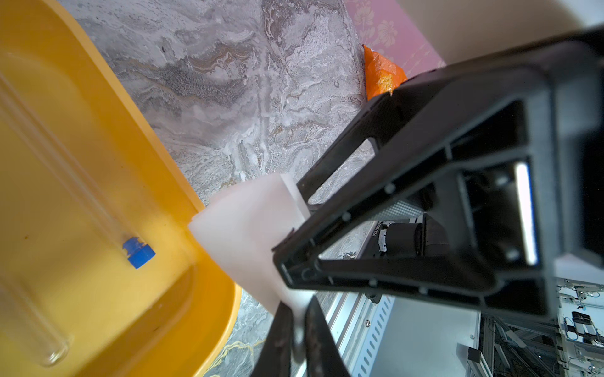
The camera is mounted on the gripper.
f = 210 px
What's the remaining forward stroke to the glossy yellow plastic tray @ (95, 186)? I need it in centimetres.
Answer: 7.8
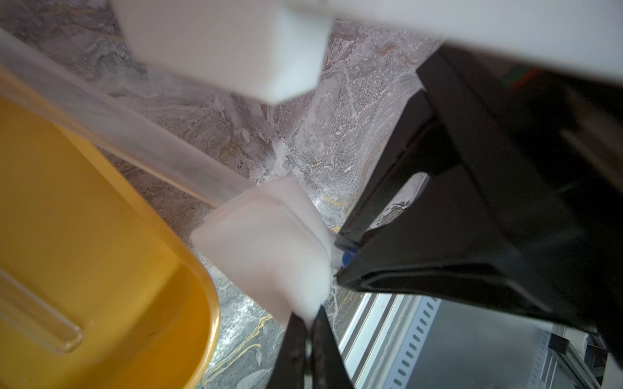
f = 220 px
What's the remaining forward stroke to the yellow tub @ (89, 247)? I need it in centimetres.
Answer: 5.3
